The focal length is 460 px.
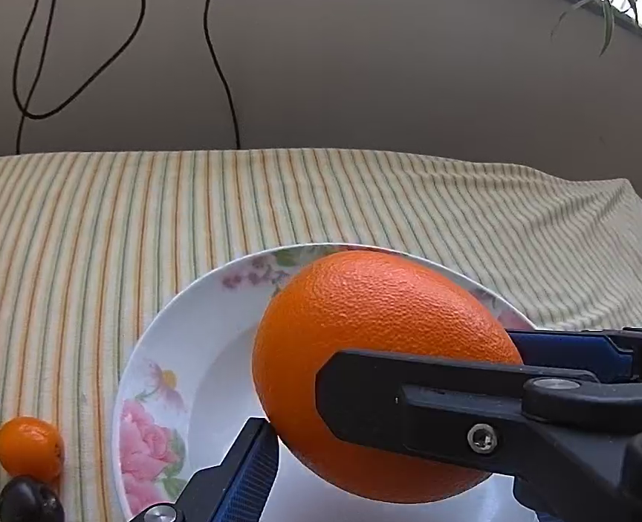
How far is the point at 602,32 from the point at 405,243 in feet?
1.406

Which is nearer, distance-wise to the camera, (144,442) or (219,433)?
(144,442)

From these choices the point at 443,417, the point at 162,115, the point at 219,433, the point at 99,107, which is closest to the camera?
the point at 443,417

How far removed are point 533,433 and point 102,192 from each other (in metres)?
0.267

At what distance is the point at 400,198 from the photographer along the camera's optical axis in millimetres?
303

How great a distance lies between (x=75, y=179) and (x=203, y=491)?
0.242 meters

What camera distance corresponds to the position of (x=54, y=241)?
21.9cm

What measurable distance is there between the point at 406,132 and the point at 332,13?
6.55 inches

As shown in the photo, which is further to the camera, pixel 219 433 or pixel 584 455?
pixel 219 433

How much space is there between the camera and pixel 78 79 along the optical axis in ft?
1.158

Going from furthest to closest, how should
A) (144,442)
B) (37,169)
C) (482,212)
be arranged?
(482,212)
(37,169)
(144,442)

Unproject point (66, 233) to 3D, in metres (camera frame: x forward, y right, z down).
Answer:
(0.224, -0.141, -0.018)

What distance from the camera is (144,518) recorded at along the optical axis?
72 millimetres

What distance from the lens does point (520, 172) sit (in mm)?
366

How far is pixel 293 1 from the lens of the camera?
0.370 m

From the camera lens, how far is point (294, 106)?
1.473 ft

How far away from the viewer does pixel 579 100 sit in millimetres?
500

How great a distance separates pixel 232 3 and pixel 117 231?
247 millimetres

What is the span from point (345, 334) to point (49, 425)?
0.386 ft

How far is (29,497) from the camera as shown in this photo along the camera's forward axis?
0.108m

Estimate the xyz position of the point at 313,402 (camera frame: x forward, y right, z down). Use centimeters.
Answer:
(9.4, -0.2, 3.0)

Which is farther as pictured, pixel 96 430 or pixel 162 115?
pixel 162 115

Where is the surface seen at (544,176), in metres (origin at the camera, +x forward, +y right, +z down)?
(0.375, 0.199, -0.081)
